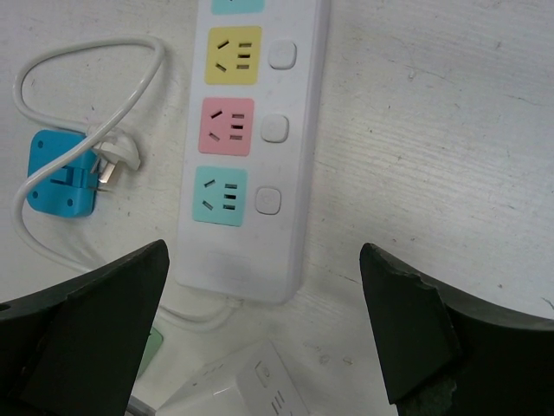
### Distance of the spot at x=77, y=298 from camera < 20 cm?
Yep

### Which of the spot at x=332, y=105 and the spot at x=83, y=22 is the camera farther from?
spot at x=83, y=22

### From the camera's viewpoint, is the spot at x=379, y=185 closer in than the spot at x=179, y=67?
Yep

### how about the spot at x=359, y=230, is it farther than 10 cm from the camera
Yep

